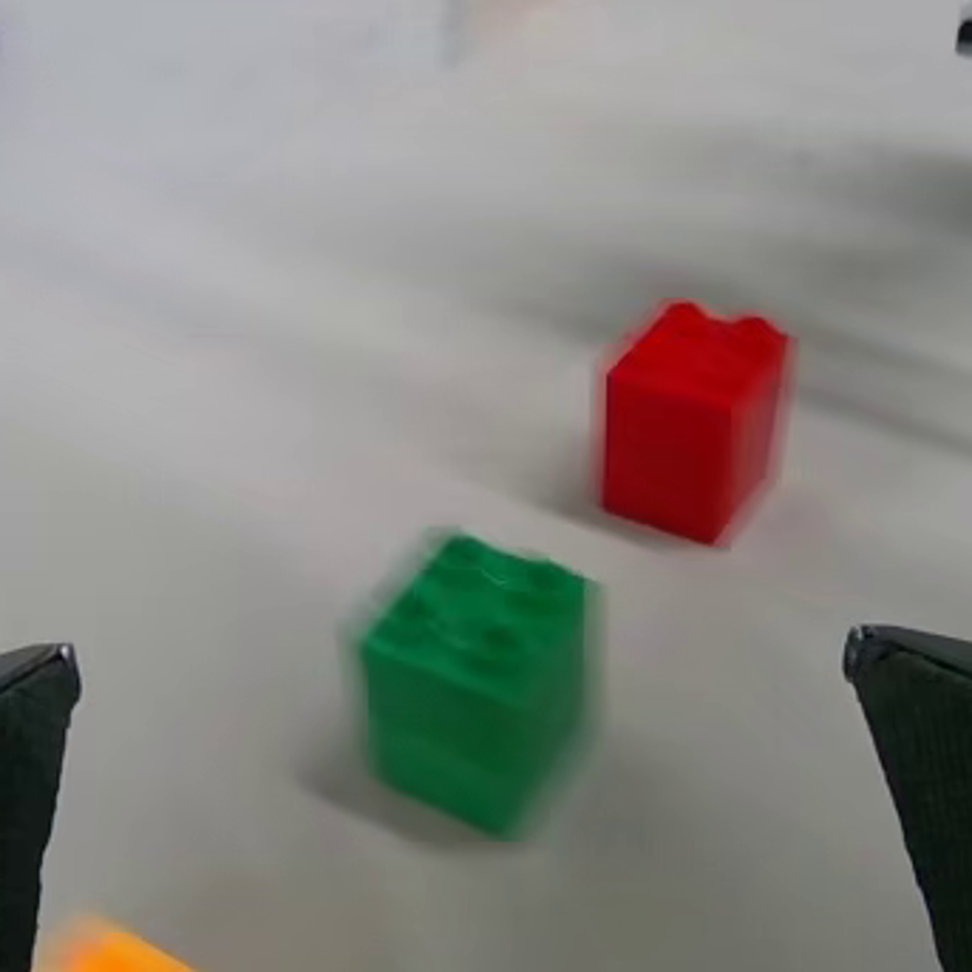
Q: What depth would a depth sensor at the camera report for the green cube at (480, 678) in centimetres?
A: 18.1
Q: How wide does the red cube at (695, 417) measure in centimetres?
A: 4.1
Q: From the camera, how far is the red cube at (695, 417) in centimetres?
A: 23.2
